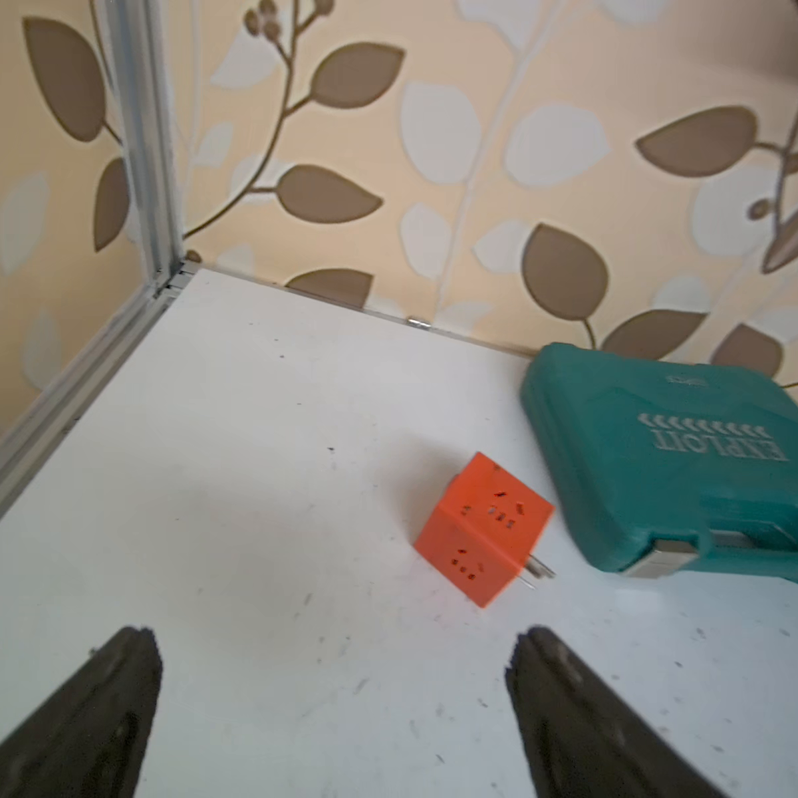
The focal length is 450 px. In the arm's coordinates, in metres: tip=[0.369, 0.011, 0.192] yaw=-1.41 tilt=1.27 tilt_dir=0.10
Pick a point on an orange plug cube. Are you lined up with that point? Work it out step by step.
Orange plug cube: pixel (483, 527)
Spot straight below the gripper: (271, 784)
Offset right in the image ≈ 0.113 m
Offset up in the image ≈ 0.109 m
Image right, in the arm's axes = (cos(yaw), sin(yaw)) = (cos(-1.41), sin(-1.41)) = (0.160, -0.987)
Image up, in the arm's axes = (-sin(yaw), cos(yaw)) = (0.987, 0.160)
Move = offset right × image right + offset up × image up = 0.113 × (0.160, -0.987) + 0.109 × (0.987, 0.160) = (0.126, -0.094) m
Goal = tip + move = (0.369, 0.011) + (0.126, -0.094) = (0.495, -0.083) m
Distance to move = √(0.126² + (-0.094)²) = 0.157 m
Lined up (within 0.02 m)? 0.157 ≥ 0.02, so no
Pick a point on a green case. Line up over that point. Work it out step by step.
Green case: pixel (715, 469)
Spot straight below the gripper: (271, 784)
Offset right in the image ≈ 0.321 m
Offset up in the image ≈ 0.177 m
Image right, in the arm's axes = (cos(yaw), sin(yaw)) = (cos(-1.41), sin(-1.41)) = (0.160, -0.987)
Image up, in the arm's axes = (-sin(yaw), cos(yaw)) = (0.987, 0.160)
Move = offset right × image right + offset up × image up = 0.321 × (0.160, -0.987) + 0.177 × (0.987, 0.160) = (0.226, -0.289) m
Goal = tip + move = (0.369, 0.011) + (0.226, -0.289) = (0.595, -0.278) m
Distance to move = √(0.226² + (-0.289)²) = 0.367 m
Already lined up (within 0.02 m)? 0.367 ≥ 0.02, so no
